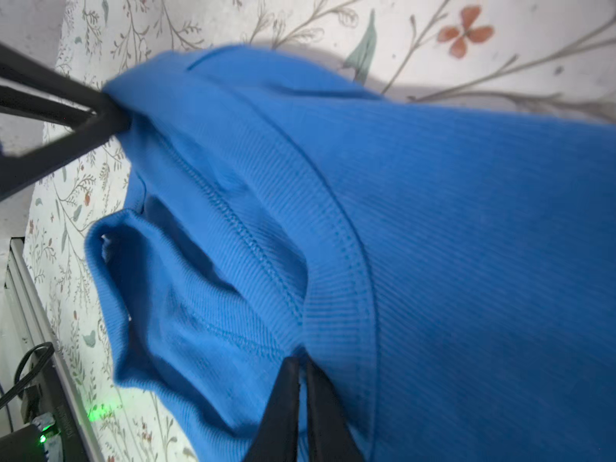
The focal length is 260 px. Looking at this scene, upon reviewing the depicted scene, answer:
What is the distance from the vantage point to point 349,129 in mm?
82

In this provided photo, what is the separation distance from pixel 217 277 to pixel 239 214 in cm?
3.7

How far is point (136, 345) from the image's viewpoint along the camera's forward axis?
148mm

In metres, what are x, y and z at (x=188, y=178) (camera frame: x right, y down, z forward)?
(-0.055, -0.022, 0.117)

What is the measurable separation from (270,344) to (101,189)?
0.207 m

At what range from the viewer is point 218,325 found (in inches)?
4.71

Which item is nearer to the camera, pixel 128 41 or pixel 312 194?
pixel 312 194

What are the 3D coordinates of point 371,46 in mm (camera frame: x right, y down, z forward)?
(23, -63, 93)

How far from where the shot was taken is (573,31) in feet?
0.214

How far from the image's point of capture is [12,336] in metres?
0.357

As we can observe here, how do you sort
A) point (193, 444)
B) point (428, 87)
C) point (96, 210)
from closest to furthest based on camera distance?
point (428, 87) → point (193, 444) → point (96, 210)

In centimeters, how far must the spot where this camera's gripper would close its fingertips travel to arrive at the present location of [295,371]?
1.2

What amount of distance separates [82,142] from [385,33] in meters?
0.141

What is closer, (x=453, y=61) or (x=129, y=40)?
(x=453, y=61)

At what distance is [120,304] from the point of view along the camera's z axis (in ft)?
0.470

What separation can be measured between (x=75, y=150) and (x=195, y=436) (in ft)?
0.458

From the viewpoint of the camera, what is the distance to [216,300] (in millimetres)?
119

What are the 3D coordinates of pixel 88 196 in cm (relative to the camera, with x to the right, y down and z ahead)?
(-20.0, -3.0, 23.0)

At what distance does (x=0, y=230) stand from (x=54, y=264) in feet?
0.674

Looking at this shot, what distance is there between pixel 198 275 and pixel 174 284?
0.022 meters

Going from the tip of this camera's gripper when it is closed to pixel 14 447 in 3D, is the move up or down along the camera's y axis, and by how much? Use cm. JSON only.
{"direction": "down", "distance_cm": 10.6}

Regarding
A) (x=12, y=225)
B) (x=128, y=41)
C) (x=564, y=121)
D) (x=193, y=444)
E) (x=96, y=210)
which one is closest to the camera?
(x=564, y=121)

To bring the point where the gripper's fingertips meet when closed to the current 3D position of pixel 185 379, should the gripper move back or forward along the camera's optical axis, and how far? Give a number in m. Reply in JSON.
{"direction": "forward", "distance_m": 0.039}

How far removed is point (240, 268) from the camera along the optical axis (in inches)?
3.99

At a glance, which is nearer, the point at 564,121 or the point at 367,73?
the point at 564,121

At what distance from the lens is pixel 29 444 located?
0.201 m

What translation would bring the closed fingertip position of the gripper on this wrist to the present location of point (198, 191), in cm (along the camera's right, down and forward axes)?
(-4.6, -6.5, 1.8)
